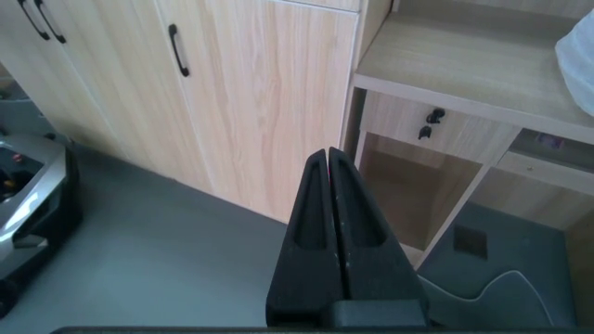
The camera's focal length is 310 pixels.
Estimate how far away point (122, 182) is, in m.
1.102
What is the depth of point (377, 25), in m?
0.585
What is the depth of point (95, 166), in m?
1.145
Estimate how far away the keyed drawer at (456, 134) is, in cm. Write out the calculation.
Actual size ≈ 24.8 cm
Edges: (364, 111), (508, 147)
Size in pixels = √((508 − 364)² + (147 − 111)²) = 148 px
Depth = focal length × actual size ÷ size in pixels = 310 × 24.8 ÷ 148 = 51.9 cm
